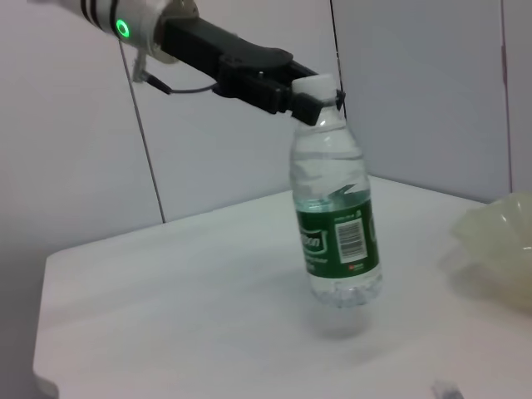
With y measured upward from the image's bottom edge, is the y of the white cap near (320, 86) greater than the y of the bottle near (329, 180)?
yes
If a gripper carried one of them right in front of its camera, which would leave less of the scene visible, the bottle near (329, 180) or the white cap near (320, 86)?
the bottle
